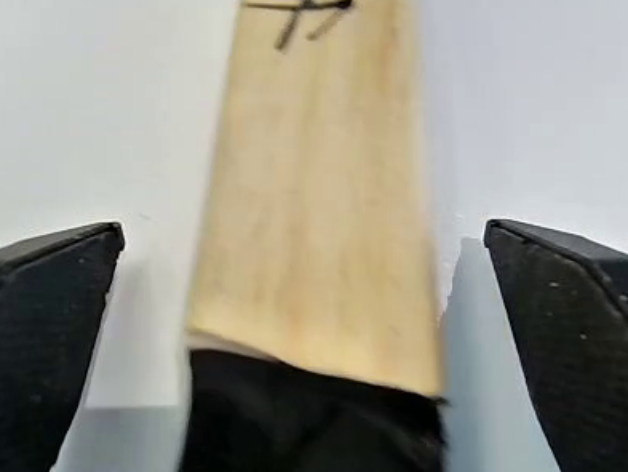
Q: Tell me the distance between the camera and the spot at pixel column 500, row 276. Report lengths in millimeters. Leave out the unit.
A: 94
Q: What depth does the camera see the spot at pixel column 384, row 322 at in millimeters? Leave out the unit.
A: 86
Q: Find the real distance, not the image one, between the spot at pixel column 500, row 276 and the spot at pixel column 464, row 298. Report lengths in millimeters. Leave out the unit.
A: 13
Q: Report the point-to-point distance between the spot at pixel column 35, row 167 and the spot at pixel column 384, row 322. Report lengths in millimeters. Leave out the unit.
A: 88
Q: What is the depth value of the spot at pixel column 464, row 298 in millimeters? Leave out the unit.
A: 106
Q: Find the distance between the spot at pixel column 408, row 151 and the camera. Report lengths in millimeters. Leave out the unit.
A: 102
